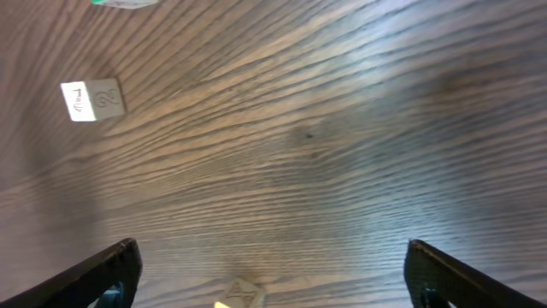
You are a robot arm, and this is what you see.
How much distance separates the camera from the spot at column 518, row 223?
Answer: Roughly 14.0 cm.
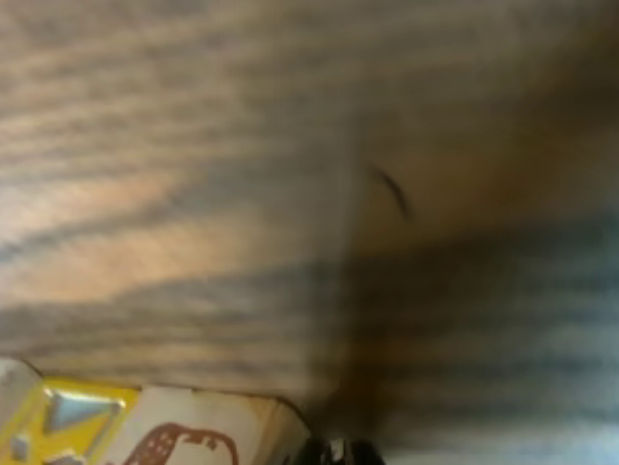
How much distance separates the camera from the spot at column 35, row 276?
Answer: Roughly 10.1 cm.
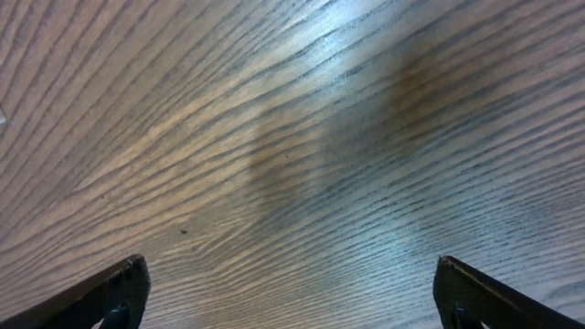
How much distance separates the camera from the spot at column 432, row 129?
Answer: Roughly 12.6 cm.
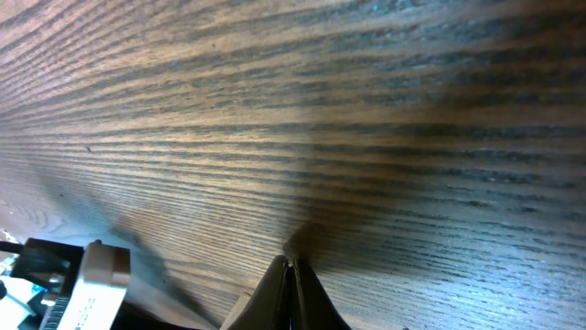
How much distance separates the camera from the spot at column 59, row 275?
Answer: Roughly 16.6 cm.
